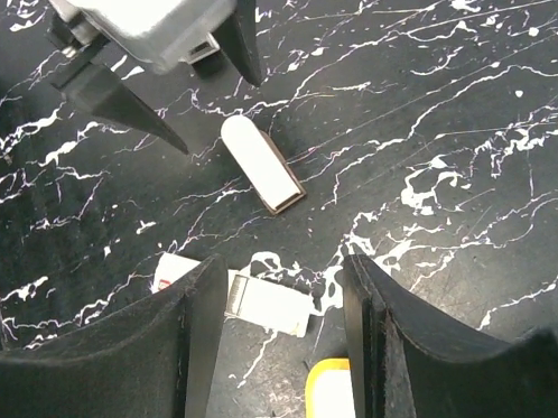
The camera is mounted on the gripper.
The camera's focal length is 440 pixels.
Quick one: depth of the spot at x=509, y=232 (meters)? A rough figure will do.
0.27 meters.
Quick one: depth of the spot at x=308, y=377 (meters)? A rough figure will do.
0.26 meters.
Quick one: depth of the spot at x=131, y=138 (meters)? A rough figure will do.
0.36 meters.
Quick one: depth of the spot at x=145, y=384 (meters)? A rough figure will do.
0.07 meters.
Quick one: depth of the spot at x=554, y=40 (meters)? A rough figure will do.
0.29 meters.
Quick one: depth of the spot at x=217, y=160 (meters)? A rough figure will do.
0.33 meters.
